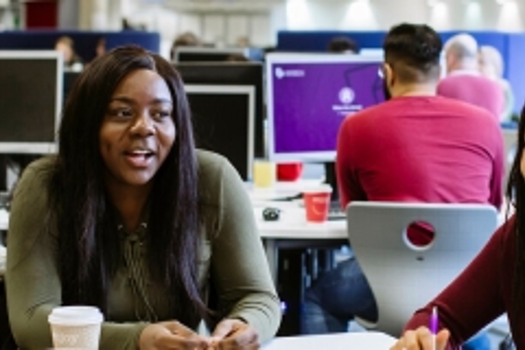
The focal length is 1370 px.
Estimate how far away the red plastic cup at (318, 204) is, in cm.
430.5
